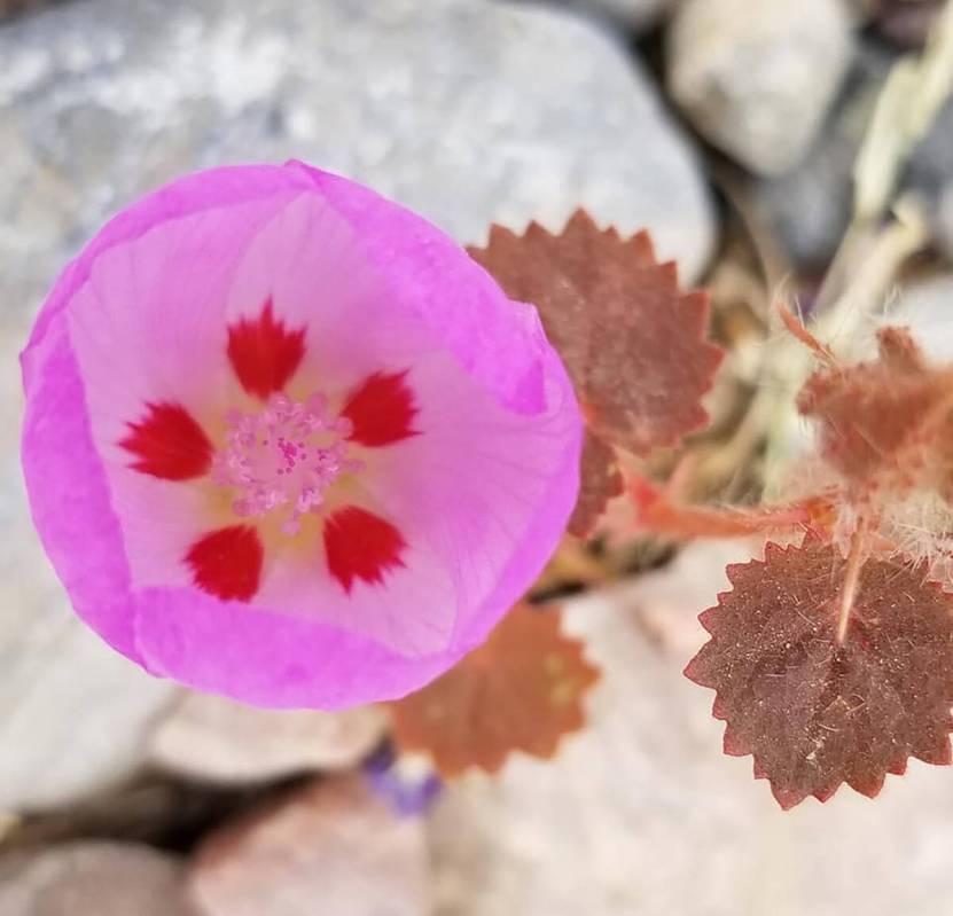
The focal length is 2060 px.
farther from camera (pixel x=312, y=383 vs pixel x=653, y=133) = Pixel x=653, y=133.
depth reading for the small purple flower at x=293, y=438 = 10.4 cm.
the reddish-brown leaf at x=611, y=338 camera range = 10.4 cm.
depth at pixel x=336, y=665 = 9.2 cm.
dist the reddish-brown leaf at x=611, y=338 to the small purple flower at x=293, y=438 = 1.7 cm.
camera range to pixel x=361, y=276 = 9.9 cm.
